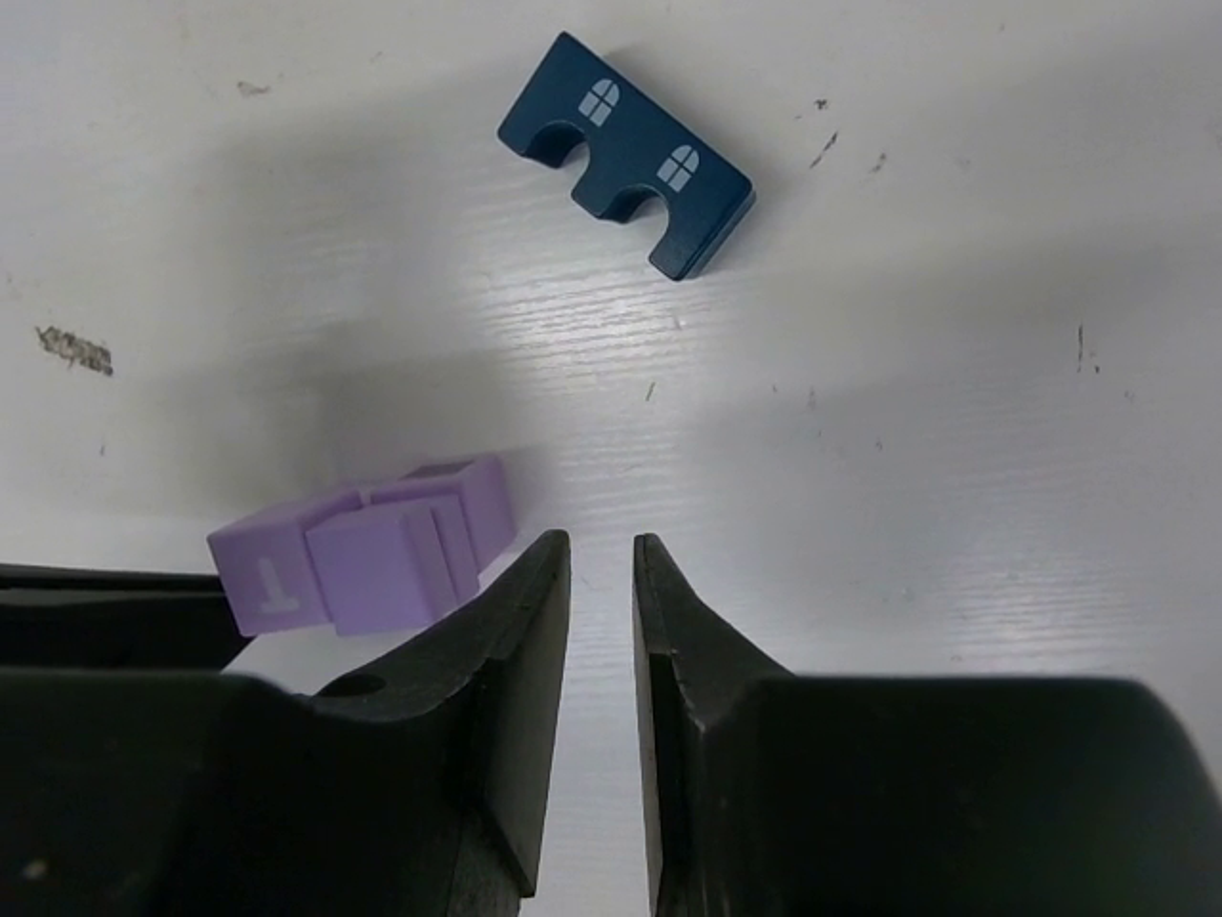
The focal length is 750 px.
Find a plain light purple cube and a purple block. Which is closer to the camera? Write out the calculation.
Plain light purple cube: at (478, 482), depth: about 22.3 cm
Purple block: at (379, 558), depth: about 18.6 cm
Depths: 18.6 < 22.3
Closer to the camera: purple block
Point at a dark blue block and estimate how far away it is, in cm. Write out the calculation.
Location: (575, 100)
Edges: (529, 82), (723, 239)
Size in the image = sqrt((723 - 529)^2 + (239 - 82)^2) = 250 px
Actual size: about 6.1 cm
Depth = focal length * actual size / size in the image = 750 * 6.1 / 250 = 18.3 cm
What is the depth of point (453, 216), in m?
0.22
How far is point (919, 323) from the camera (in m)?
0.20
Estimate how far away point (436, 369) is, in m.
0.24
